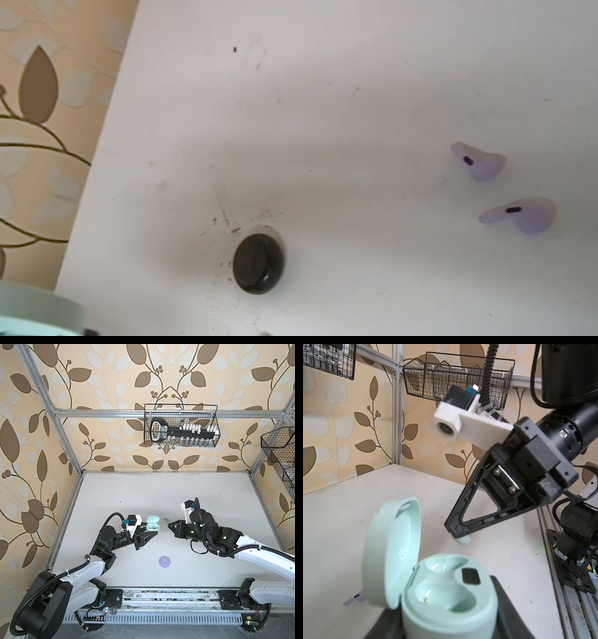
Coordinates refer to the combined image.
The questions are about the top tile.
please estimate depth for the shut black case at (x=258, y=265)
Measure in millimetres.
approximately 319mm
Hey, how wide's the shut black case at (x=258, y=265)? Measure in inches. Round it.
approximately 2in
